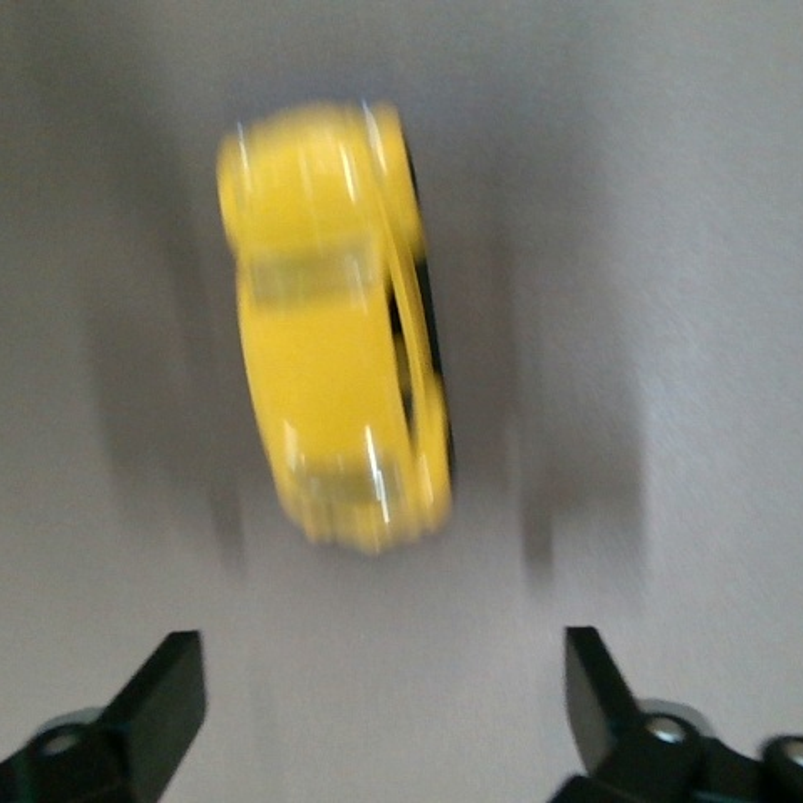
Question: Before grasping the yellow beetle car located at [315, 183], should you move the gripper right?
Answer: No.

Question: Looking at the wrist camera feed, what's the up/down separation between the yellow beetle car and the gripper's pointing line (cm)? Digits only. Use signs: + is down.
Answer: -10.6

